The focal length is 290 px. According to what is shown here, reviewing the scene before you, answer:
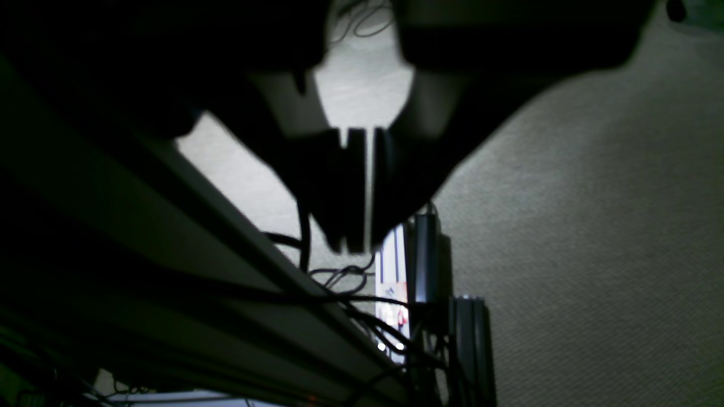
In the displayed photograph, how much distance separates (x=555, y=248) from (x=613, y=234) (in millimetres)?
96

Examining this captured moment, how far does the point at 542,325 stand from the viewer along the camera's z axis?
0.481 meters

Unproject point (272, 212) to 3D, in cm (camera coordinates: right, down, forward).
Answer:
(-24.3, 3.0, 78.2)

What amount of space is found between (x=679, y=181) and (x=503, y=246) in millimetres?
344

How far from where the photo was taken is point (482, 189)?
2.183ft

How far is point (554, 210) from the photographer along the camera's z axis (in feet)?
1.940

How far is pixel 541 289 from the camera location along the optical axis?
512 mm

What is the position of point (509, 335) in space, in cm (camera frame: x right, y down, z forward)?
(23.7, 21.5, 48.5)

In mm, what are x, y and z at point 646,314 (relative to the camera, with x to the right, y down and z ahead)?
(430, 169, 452)

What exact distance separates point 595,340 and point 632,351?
0.153ft

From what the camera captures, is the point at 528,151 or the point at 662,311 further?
the point at 528,151

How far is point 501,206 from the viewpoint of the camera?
2.058 feet

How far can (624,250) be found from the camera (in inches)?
20.25

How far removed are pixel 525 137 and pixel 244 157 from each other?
826mm

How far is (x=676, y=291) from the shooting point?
45.5 centimetres

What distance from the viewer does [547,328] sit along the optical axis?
1.570ft

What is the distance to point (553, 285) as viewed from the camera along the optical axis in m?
0.512

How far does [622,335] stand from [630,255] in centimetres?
14.0

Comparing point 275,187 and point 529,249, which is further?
point 275,187

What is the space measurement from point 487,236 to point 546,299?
139mm
